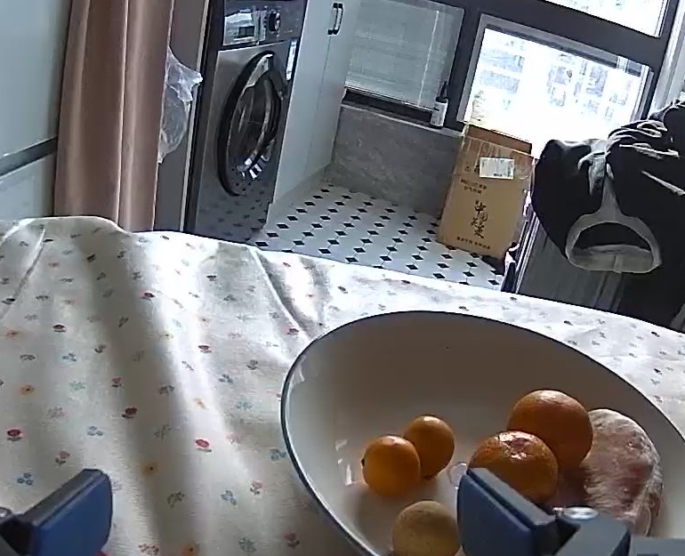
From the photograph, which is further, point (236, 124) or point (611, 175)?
point (236, 124)

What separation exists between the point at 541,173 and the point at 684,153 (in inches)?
11.11

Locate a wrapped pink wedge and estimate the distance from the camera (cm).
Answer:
(621, 458), 28.6 cm

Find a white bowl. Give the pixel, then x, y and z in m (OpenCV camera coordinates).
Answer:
(421, 342), at (0.042, 0.034, 0.347)

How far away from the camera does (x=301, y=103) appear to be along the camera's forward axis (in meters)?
2.27

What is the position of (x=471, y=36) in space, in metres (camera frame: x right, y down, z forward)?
(0.552, -1.014, 2.613)

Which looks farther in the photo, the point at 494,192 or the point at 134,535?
the point at 494,192

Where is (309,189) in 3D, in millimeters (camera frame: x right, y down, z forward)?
(-134, -361, 2700)

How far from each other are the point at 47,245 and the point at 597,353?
389 millimetres

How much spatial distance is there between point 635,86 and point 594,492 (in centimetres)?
264.0

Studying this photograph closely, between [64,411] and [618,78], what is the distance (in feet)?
8.95

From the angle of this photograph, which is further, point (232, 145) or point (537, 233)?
point (232, 145)

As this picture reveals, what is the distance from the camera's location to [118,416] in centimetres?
28.7

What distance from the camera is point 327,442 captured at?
0.896 ft

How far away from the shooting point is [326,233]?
7.878 feet

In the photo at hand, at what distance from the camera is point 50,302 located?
14.15 inches

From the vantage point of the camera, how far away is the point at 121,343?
1.095ft

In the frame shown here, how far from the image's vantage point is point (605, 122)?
2.59 m

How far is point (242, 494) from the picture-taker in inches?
10.16
